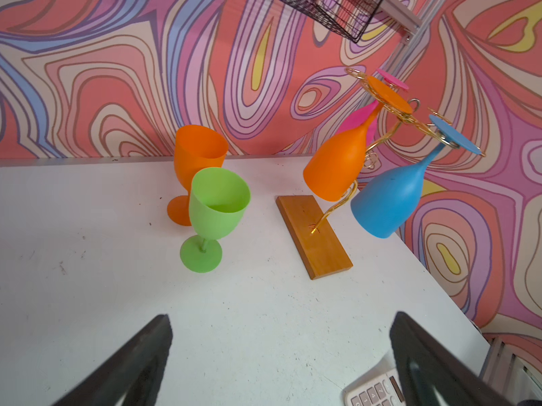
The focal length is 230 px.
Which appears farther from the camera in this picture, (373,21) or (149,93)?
(373,21)

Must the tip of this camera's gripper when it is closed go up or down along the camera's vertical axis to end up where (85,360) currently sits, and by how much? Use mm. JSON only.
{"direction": "down", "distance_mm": 132}

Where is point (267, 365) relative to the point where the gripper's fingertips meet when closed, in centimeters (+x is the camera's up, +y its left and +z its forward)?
(-18.8, 0.7, 26.3)

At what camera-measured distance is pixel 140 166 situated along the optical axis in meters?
0.511

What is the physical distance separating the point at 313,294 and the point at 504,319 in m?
0.562

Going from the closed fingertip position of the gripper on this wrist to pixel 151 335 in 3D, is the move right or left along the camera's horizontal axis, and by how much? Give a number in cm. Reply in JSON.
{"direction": "left", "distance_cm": 4.5}

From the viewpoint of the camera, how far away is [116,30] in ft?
1.246

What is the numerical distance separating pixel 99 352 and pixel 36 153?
381mm

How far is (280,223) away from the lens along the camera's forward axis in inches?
22.15

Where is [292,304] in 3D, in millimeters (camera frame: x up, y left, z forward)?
(-183, -42, 439)

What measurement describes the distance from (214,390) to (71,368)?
173 millimetres

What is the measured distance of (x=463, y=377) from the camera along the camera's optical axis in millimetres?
62

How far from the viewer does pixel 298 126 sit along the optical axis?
755 millimetres

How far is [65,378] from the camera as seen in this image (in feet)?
0.902

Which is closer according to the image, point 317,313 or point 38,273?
point 38,273

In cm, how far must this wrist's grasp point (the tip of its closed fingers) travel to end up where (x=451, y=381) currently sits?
5.8

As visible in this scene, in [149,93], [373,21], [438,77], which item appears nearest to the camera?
[149,93]

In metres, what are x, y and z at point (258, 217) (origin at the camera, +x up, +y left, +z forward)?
(-0.032, 0.028, 0.548)

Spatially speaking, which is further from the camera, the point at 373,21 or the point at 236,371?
the point at 373,21

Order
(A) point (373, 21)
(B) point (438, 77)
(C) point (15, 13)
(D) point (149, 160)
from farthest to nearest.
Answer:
(B) point (438, 77) → (A) point (373, 21) → (D) point (149, 160) → (C) point (15, 13)

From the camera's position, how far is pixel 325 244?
54.6 cm

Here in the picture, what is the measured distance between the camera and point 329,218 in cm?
65.2

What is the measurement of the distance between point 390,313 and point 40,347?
0.602 meters

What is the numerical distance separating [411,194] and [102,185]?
54.2 centimetres

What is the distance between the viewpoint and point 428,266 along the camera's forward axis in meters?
0.728

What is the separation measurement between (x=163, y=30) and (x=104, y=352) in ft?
1.584

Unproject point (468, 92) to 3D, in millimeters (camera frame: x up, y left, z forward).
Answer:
(278, -532, 590)
